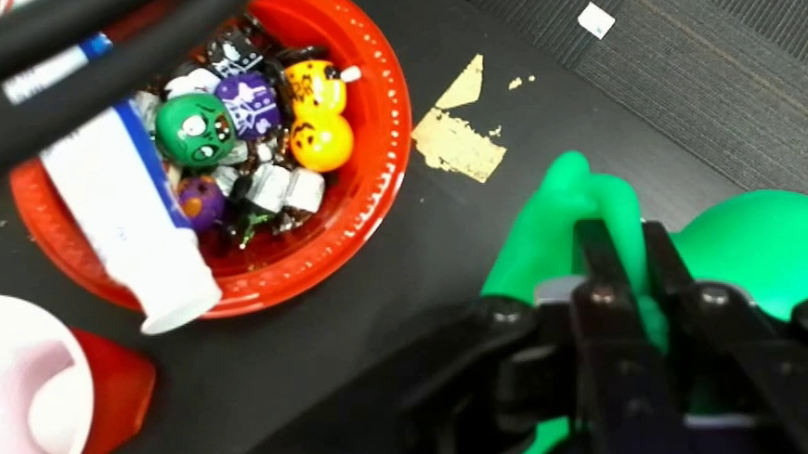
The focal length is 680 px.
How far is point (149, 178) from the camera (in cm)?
27.4
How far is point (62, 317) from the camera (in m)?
0.329
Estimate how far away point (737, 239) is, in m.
0.185
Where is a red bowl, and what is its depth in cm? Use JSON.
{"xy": [267, 272], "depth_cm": 29.3}
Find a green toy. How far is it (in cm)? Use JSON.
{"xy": [196, 128], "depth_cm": 29.7}
